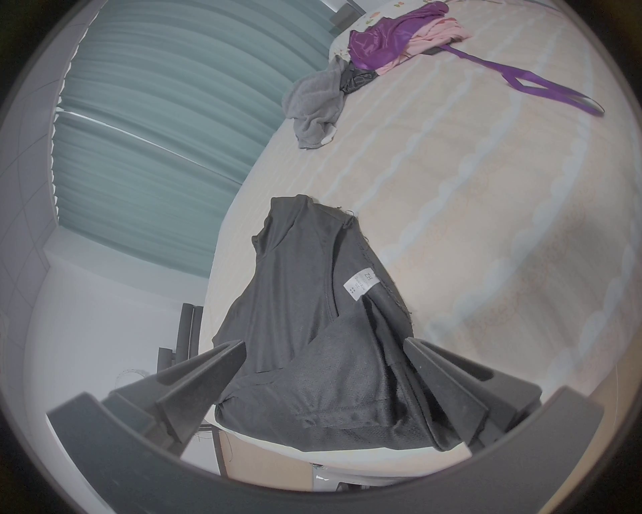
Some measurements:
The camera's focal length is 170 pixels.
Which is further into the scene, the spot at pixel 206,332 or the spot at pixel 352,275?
The more distant is the spot at pixel 206,332.
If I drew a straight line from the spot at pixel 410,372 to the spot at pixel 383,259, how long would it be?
Straight line: 9.8 centimetres.
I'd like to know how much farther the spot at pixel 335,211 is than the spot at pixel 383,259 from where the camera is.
My estimate is 5.6 centimetres.
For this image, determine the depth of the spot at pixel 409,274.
13.5 centimetres or so.
